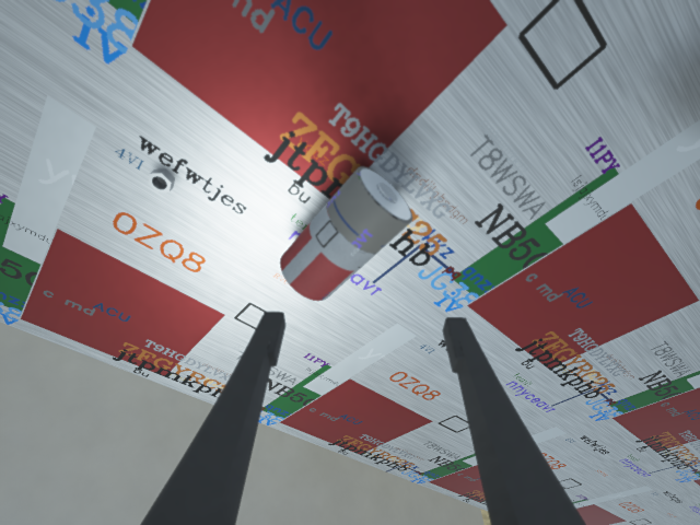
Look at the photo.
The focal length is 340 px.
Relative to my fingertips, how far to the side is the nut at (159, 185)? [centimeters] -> 9.9 centimeters to the left
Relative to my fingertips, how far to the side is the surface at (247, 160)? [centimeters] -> 5.5 centimeters to the left
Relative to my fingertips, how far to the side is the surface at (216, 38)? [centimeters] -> 5.8 centimeters to the left
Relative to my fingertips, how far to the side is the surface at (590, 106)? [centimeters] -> 9.1 centimeters to the right
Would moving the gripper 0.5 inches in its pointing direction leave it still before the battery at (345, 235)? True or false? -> true
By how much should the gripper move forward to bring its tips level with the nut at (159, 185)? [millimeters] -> around 59 millimeters
